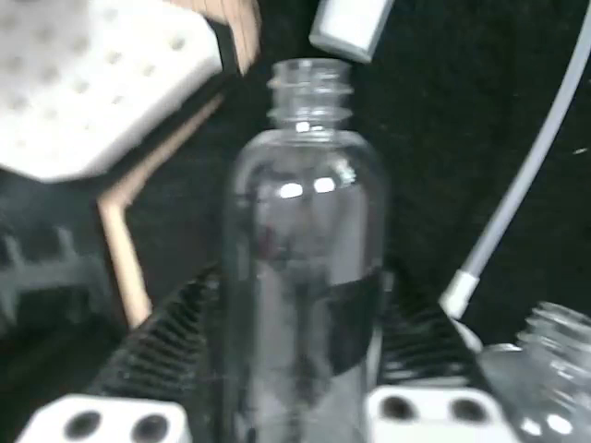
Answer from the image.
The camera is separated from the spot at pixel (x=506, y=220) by 127 millimeters.
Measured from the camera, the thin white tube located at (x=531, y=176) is 124 millimeters away.
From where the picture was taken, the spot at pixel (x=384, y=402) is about 79 millimeters away.
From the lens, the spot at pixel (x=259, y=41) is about 121 millimeters away.
